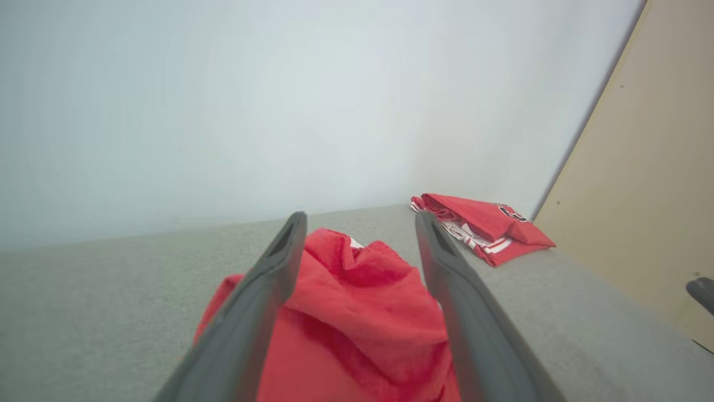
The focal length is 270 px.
Compute the depth difference, the point at <255, 150> minus the point at <583, 312>.
About 12.7 cm.

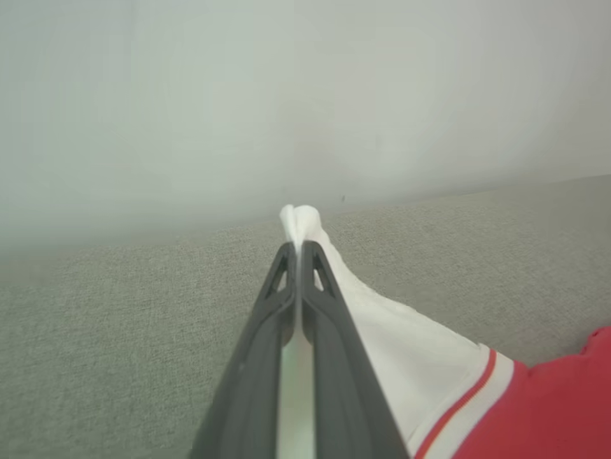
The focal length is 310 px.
Compute the depth difference, the point at <35, 108> minus the point at <109, 381>.
About 11.2 cm.

